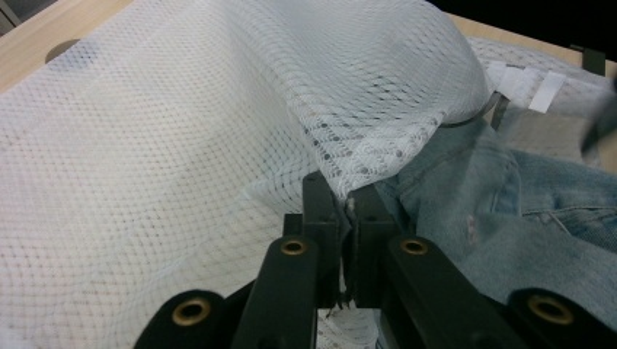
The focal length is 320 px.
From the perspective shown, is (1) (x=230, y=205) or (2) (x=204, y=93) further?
(2) (x=204, y=93)

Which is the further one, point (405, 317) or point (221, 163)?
point (221, 163)

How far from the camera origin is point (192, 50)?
1.074 ft

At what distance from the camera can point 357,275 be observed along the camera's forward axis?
0.08m

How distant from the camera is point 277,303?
0.180 feet

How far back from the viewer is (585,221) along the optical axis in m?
0.21

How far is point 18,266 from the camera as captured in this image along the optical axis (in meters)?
0.22

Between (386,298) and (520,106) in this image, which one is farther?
(520,106)

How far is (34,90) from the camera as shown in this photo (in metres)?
0.30

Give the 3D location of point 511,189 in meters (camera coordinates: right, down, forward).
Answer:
(0.139, 0.010, 0.215)

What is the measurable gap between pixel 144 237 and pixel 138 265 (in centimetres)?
2.0

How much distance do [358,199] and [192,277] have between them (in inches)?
6.71

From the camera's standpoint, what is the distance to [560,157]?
24.1cm

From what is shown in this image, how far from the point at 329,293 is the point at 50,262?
0.783 feet

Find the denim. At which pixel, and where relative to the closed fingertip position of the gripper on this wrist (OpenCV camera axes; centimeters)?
(502, 224), offset (11.5, 2.5, 8.8)

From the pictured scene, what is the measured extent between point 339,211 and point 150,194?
204 mm

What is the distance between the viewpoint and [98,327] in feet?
0.65

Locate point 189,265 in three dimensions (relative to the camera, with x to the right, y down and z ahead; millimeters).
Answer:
(-82, 63, 219)
